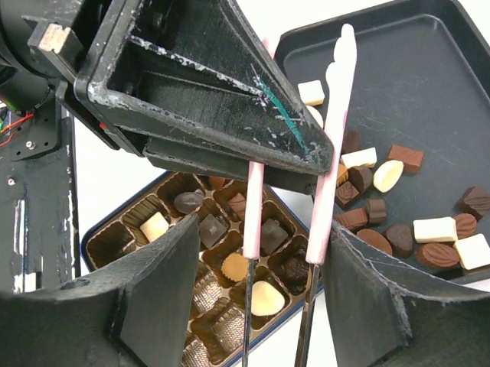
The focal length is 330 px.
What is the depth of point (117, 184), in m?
0.41
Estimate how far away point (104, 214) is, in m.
0.40
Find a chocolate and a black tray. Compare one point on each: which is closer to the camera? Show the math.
Chocolate: pixel (475, 202), depth ≈ 31.9 cm
Black tray: pixel (439, 103), depth ≈ 38.0 cm
Comparison: 31.9 < 38.0
Closer: chocolate
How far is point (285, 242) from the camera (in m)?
0.33
